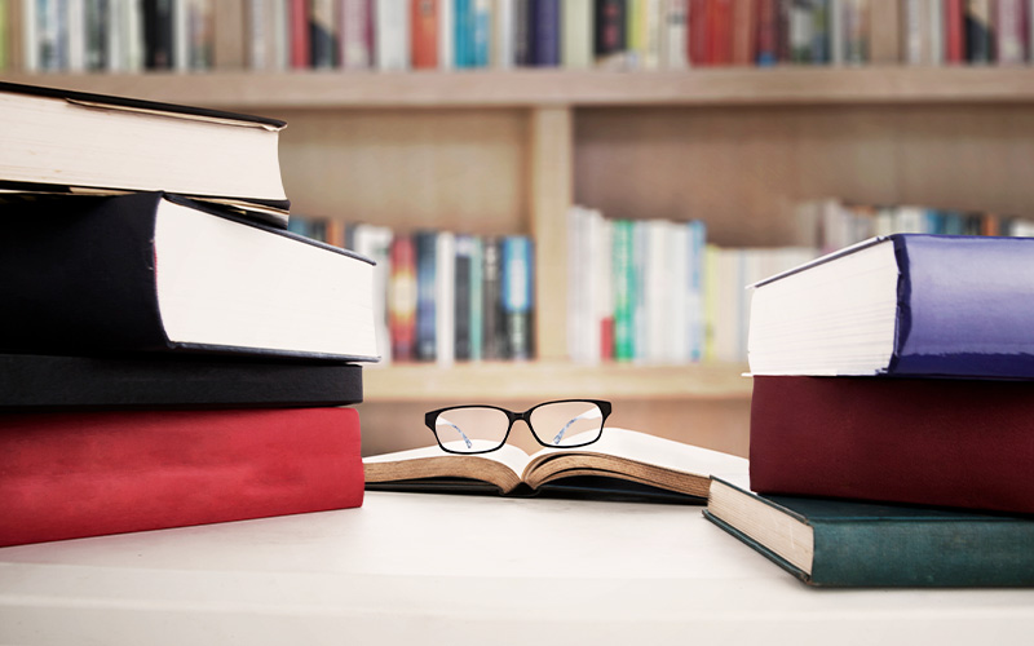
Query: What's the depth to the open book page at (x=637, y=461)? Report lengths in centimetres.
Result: 90.6 cm
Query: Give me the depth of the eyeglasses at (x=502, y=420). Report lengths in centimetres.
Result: 98.0 cm
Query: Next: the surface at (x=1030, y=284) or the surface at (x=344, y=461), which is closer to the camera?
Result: the surface at (x=1030, y=284)
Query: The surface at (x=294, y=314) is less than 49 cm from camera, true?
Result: nope
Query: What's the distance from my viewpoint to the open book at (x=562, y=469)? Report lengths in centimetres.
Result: 91.7 cm
